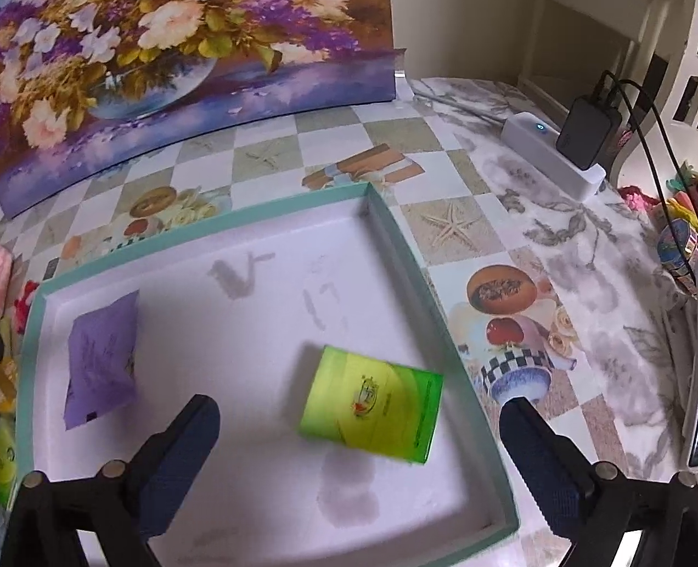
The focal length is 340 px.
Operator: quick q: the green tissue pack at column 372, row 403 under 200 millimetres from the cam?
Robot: Yes.
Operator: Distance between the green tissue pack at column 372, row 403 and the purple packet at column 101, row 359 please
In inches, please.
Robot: 6.3 inches.
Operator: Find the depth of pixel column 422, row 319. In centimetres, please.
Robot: 19.0 centimetres.
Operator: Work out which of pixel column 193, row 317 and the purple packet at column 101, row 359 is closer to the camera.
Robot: The purple packet at column 101, row 359.
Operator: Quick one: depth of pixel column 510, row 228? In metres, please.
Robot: 0.243 metres.
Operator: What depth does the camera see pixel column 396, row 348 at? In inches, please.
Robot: 7.5 inches.
